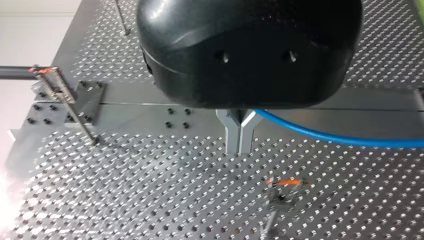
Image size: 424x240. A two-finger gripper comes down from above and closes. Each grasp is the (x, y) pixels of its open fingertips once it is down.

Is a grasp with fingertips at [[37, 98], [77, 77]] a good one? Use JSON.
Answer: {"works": true}

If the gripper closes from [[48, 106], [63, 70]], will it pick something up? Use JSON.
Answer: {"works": true}

